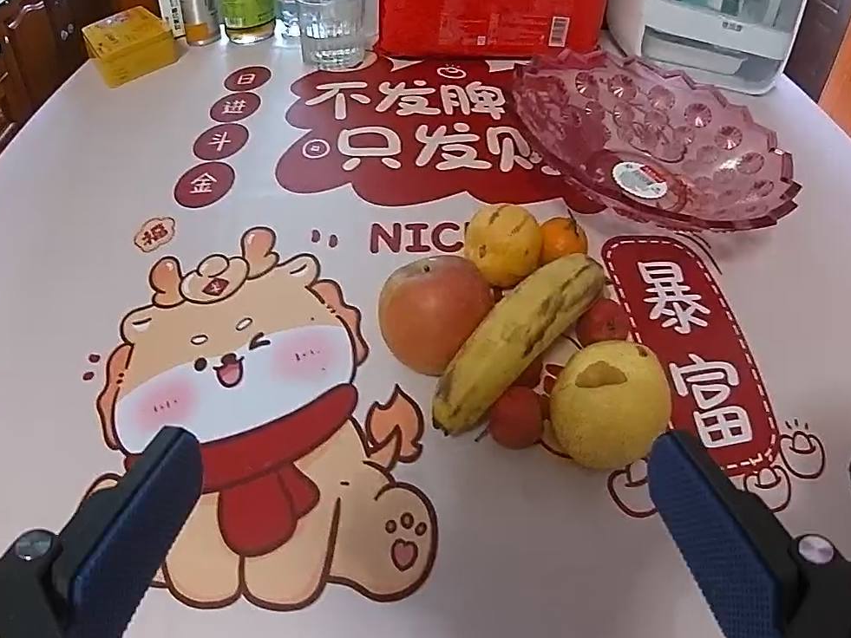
Of the red apple at <433, 312> and the yellow pear at <609, 406>, how many sit further left in the photo than the yellow pear at <609, 406>: one or none? -> One
If the red apple at <433, 312> shifted slightly left in the frame, would the horizontal distance between the red apple at <433, 312> and the yellow pear at <609, 406> shrink? -> No
